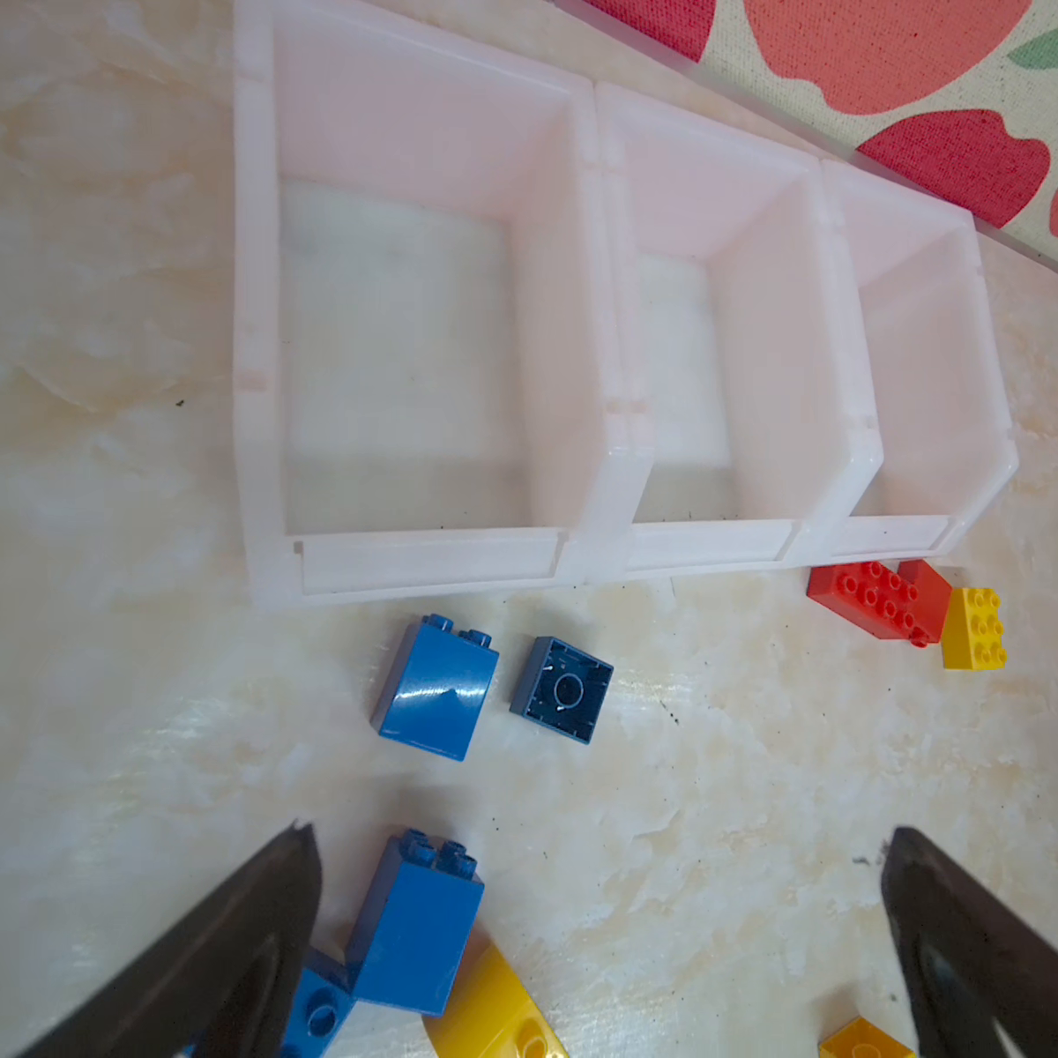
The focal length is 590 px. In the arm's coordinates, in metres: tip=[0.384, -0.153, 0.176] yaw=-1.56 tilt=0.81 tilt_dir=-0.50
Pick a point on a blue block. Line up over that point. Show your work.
Blue block: at (432, 696)
Spot straight below the gripper: (435, 749)
Gap right in the image ≈ -0.002 m
Gap up in the image ≈ 0.017 m
Image right, in the arm's axes = (cos(yaw), sin(yaw)) = (cos(-1.56), sin(-1.56)) = (0.011, -1.000)
Image up, in the arm's axes = (-sin(yaw), cos(yaw)) = (1.000, 0.011)
Move = gap right · image right + gap up · image up = -0.002 · (0.011, -1.000) + 0.017 · (1.000, 0.011) = (0.017, 0.002) m
New position = tip + move = (0.384, -0.153) + (0.017, 0.002) = (0.401, -0.151) m
Length of the move = √(0.017² + 0.002²) = 0.017 m
Lined up before moving (within 0.02 m)? 0.017 < 0.02, so yes
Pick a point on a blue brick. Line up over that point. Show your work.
Blue brick: at (568, 677)
Spot straight below the gripper: (435, 749)
Gap right in the image ≈ 0.055 m
Gap up in the image ≈ 0.021 m
Image right, in the arm's axes = (cos(yaw), sin(yaw)) = (cos(-1.56), sin(-1.56)) = (0.011, -1.000)
Image up, in the arm's axes = (-sin(yaw), cos(yaw)) = (1.000, 0.011)
Move = gap right · image right + gap up · image up = 0.055 · (0.011, -1.000) + 0.021 · (1.000, 0.011) = (0.022, -0.055) m
New position = tip + move = (0.384, -0.153) + (0.022, -0.055) = (0.406, -0.208) m
Length of the move = √(0.022² + (-0.055)²) = 0.059 m
Lined up before moving (within 0.02 m)? 0.059 ≥ 0.02, so no
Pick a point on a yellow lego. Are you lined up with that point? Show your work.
Yellow lego: at (973, 629)
Spot straight below the gripper: (435, 749)
Gap right in the image ≈ 0.324 m
Gap up in the image ≈ 0.043 m
Image right, in the arm's axes = (cos(yaw), sin(yaw)) = (cos(-1.56), sin(-1.56)) = (0.011, -1.000)
Image up, in the arm's axes = (-sin(yaw), cos(yaw)) = (1.000, 0.011)
Move = gap right · image right + gap up · image up = 0.324 · (0.011, -1.000) + 0.043 · (1.000, 0.011) = (0.047, -0.324) m
New position = tip + move = (0.384, -0.153) + (0.047, -0.324) = (0.431, -0.477) m
Length of the move = √(0.047² + (-0.324)²) = 0.327 m
Lined up (within 0.02 m)? 0.327 ≥ 0.02, so no
